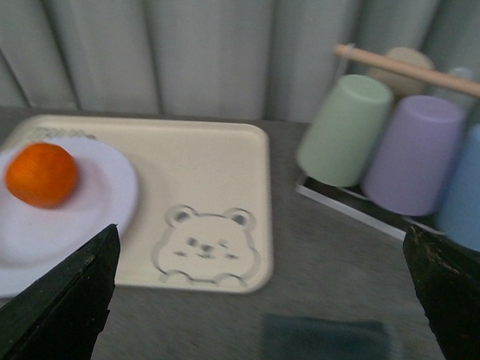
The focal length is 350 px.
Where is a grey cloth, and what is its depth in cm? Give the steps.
Location: (291, 337)
Edges: (262, 337), (393, 337)
Span in pixels = 393 - 262 = 131 px
True span ≈ 11.7 cm
Depth = focal length × true span / span in pixels = 350 × 11.7 / 131 = 31.3 cm
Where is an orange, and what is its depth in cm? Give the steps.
Location: (41, 177)
Edges: (16, 155), (70, 195)
Span in pixels = √((70 - 16)² + (195 - 155)²) = 67 px
True span ≈ 7.7 cm
Depth = focal length × true span / span in pixels = 350 × 7.7 / 67 = 40.2 cm
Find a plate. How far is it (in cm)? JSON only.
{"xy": [6, 242], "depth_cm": 41.0}
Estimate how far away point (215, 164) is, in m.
0.504
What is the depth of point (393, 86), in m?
0.373
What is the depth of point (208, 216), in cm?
43.3
